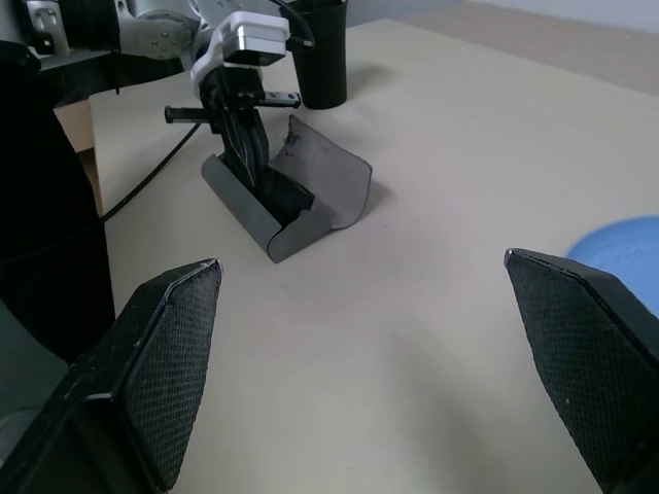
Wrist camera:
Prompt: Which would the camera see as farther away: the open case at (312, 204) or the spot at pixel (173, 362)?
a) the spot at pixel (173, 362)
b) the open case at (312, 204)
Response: b

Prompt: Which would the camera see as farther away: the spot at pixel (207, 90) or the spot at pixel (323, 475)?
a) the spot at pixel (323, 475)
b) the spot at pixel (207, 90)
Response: b

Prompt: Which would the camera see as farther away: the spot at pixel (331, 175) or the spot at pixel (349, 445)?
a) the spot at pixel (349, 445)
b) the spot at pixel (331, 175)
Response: b

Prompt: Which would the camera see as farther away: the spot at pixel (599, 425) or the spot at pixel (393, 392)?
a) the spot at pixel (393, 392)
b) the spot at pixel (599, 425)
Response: a

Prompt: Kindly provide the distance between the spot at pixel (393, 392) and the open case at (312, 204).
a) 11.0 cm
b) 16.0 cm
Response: b

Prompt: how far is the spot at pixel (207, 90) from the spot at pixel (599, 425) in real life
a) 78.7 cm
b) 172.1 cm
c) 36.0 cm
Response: c

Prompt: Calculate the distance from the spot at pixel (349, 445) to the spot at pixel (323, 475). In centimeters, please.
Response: 2.0 cm

